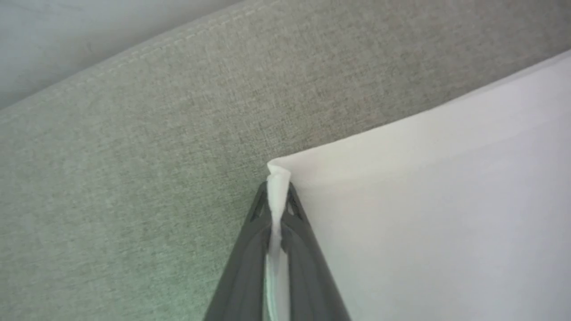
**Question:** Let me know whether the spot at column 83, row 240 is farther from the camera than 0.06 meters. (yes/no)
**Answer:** Yes.

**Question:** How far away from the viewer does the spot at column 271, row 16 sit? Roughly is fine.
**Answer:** Approximately 0.11 meters.

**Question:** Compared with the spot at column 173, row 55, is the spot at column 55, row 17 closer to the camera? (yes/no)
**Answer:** No.

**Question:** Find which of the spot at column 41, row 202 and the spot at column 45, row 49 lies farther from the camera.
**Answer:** The spot at column 45, row 49.

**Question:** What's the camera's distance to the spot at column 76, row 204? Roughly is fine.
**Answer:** Approximately 0.11 meters.

